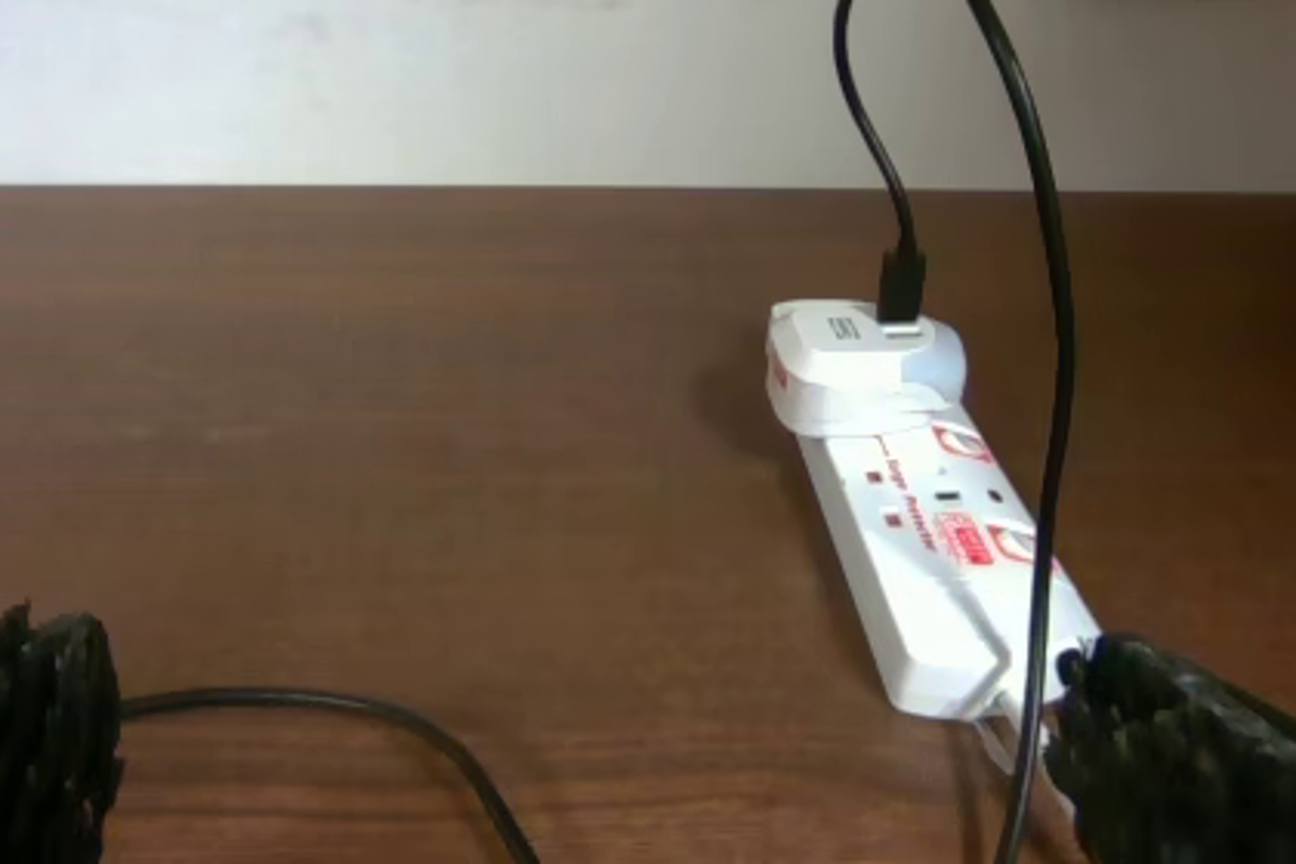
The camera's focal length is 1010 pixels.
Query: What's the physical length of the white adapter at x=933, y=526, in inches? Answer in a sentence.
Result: Based on the photo, the length of the white adapter at x=933, y=526 is estimated at 6.2 in.
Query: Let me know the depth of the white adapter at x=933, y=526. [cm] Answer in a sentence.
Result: The distance from the camera to the white adapter at x=933, y=526 is 33.1 cm.
